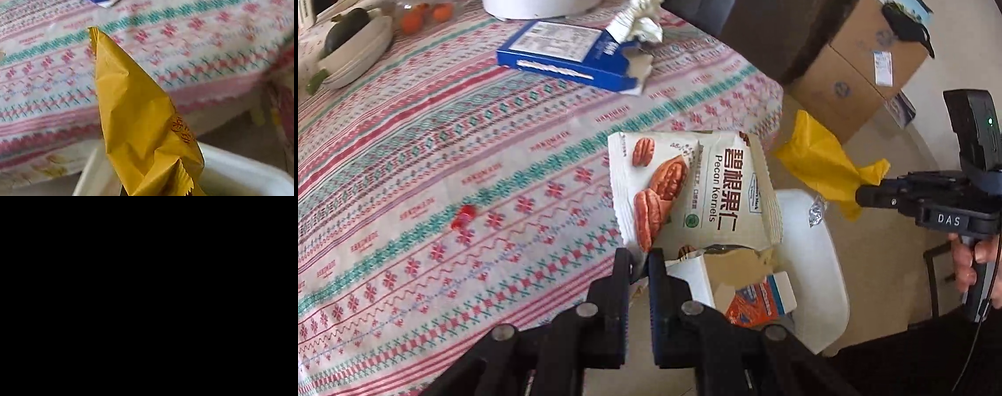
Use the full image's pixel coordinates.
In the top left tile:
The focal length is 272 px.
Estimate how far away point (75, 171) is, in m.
0.334
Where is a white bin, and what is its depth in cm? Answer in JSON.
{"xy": [278, 182], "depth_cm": 23.5}
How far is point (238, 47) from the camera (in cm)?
22.7
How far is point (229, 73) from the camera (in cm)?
22.9
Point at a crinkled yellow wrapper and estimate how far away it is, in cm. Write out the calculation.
Position in the image: (142, 125)
Edges: (105, 152), (180, 115)
Span in the image = sqrt((180 - 105)^2 + (152 - 115)^2) = 84 px
Actual span: about 3.5 cm
Distance = focal length * actual span / span in the image = 272 * 3.5 / 84 = 11.3 cm
